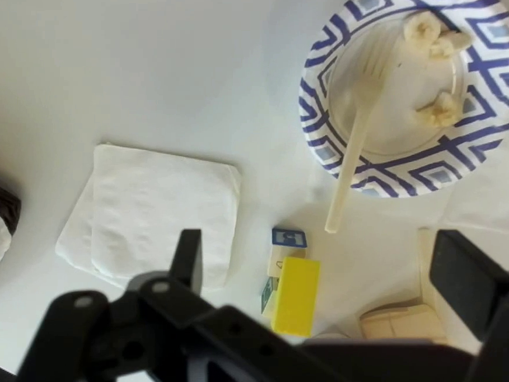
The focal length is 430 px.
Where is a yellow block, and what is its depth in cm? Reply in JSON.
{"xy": [300, 271], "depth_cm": 33.4}
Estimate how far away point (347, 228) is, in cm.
37.0
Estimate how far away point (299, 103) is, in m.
0.299
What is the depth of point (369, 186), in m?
0.318
